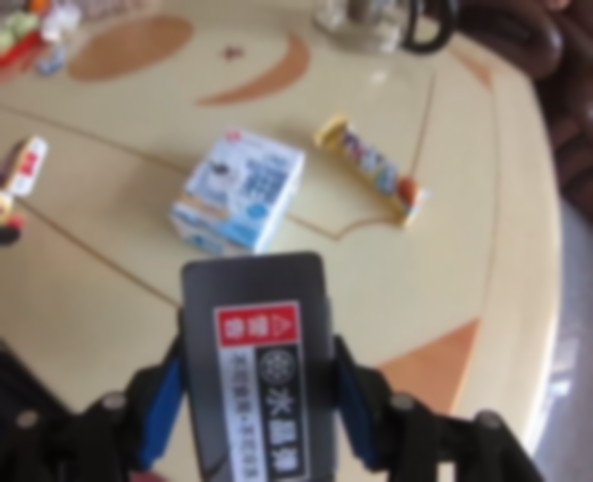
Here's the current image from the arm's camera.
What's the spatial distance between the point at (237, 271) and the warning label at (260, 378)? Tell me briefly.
I'd say 3.6 cm.
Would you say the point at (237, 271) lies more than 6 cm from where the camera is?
Yes.
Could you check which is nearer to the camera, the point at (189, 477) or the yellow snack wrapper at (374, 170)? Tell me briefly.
the point at (189, 477)
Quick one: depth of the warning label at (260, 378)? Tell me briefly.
I'd estimate 9.5 cm.
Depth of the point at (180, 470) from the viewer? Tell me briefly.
I'd estimate 15.7 cm.
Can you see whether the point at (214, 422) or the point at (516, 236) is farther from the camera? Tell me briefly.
The point at (516, 236) is more distant.
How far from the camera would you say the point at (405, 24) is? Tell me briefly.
Somewhere near 33.6 cm.
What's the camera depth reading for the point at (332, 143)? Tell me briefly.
Close to 25.5 cm.
